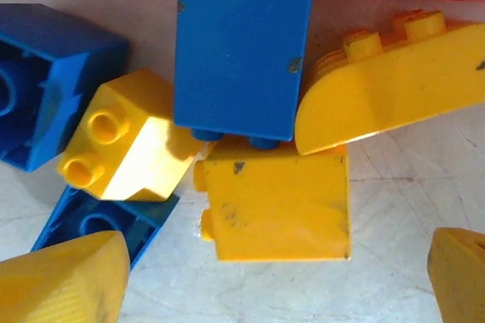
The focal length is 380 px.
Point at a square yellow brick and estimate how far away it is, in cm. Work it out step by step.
Location: (276, 203)
Edge pixels: (208, 200), (350, 198)
Apparent size = √((350 − 208)² + (200 − 198)²) = 142 px
Actual size ≈ 3.8 cm
Distance from the camera = focal length × actual size / apparent size = 380 × 3.8 / 142 = 10.2 cm
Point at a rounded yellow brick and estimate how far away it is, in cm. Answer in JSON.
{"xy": [423, 81], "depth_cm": 9.2}
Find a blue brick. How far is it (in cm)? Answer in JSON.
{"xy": [242, 57], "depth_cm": 9.4}
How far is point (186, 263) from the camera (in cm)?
14.9
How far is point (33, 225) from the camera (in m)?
0.15
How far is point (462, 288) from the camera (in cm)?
7.9
